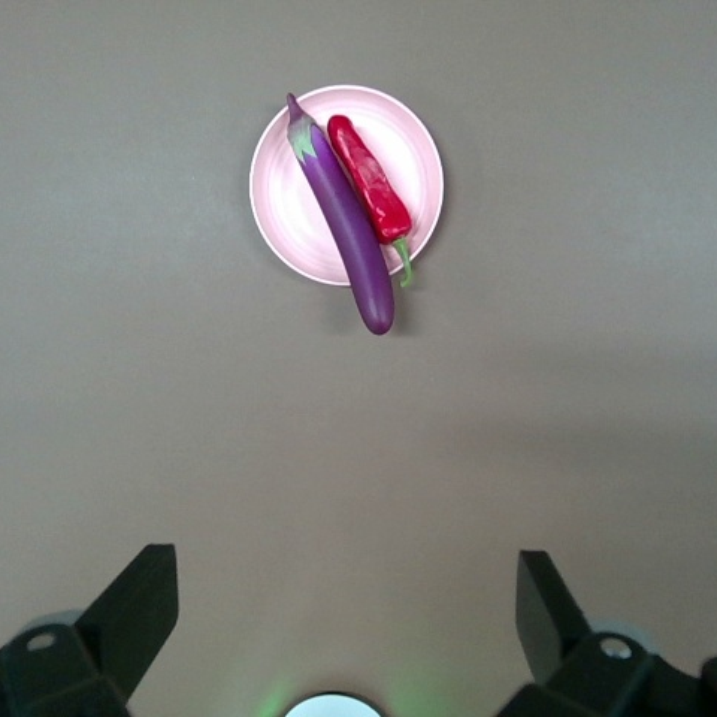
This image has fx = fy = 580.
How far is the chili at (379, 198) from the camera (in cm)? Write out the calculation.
Real size ≈ 15.6 cm
Edge pixels: (339, 115), (410, 260)
Size in pixels = √((410 − 339)² + (260 − 115)²) = 161 px
Distance = focal length × real size / size in pixels = 580 × 15.6 / 161 = 56.2 cm
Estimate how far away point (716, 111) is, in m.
0.592
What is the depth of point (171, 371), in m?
0.652
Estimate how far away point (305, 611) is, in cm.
69.7
